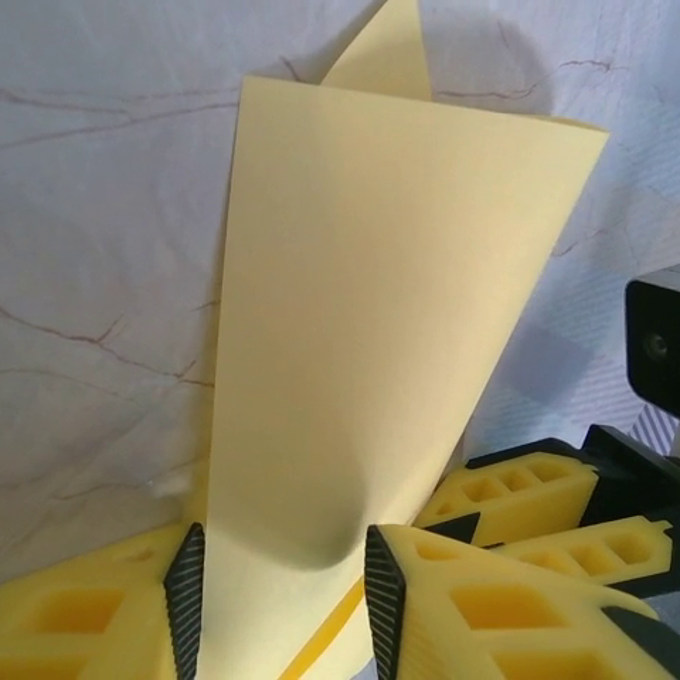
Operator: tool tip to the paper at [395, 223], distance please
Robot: ~0.057 m
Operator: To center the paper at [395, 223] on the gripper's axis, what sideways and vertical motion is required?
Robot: right by 0.018 m, up by 0.051 m
